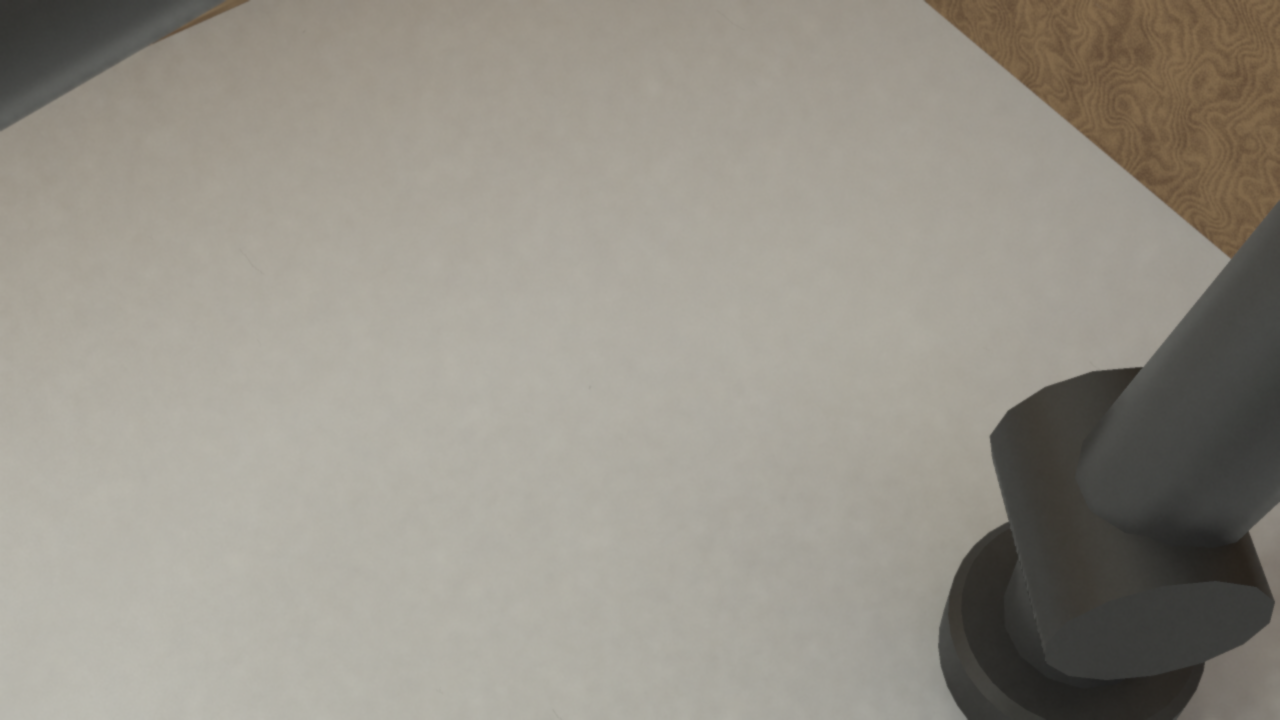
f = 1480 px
Query: Give me the range from the camera to the point at <46, 364>. Answer in inches.
Result: 25.2 inches
Query: What's the distance to the point at <1108, 621> from the camera position (inches)?
Result: 17.0 inches
Query: From the camera, how far is the point at <1095, 424> (inches)?
Result: 17.6 inches
Query: the camera and the point at <777, 289> more than 60 inches apart?
Result: No
Query: Compared with the point at <1135, 711>, is the point at <1150, 348> farther from the camera?
Result: Yes
